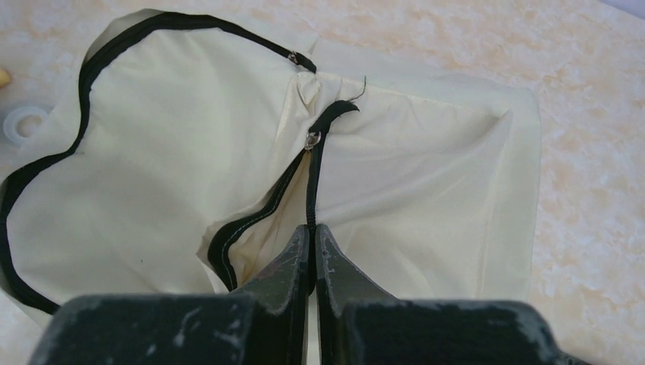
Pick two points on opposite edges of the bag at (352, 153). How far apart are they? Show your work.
Physical size ≈ 40.5 cm
Edges: (15, 170), (538, 144)
Size in the image = √((538 - 15)² + (170 - 144)²) = 524 px
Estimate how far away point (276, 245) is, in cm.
25.9
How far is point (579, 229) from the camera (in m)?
0.407
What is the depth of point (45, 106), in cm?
33.0
